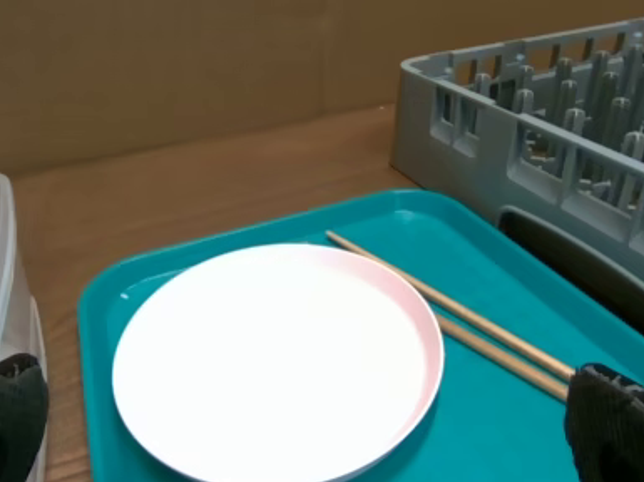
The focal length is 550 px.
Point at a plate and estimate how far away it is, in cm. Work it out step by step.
Position in the image: (276, 375)
Edges: (114, 367), (442, 367)
Size in pixels = 442 - 114 = 328 px
Real size ≈ 17.9 cm
Distance from the camera = focal length · real size / size in pixels = 550 · 17.9 / 328 = 30.0 cm
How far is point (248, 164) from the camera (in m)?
0.569
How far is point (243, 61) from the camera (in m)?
0.609
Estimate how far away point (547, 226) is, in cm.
38.5
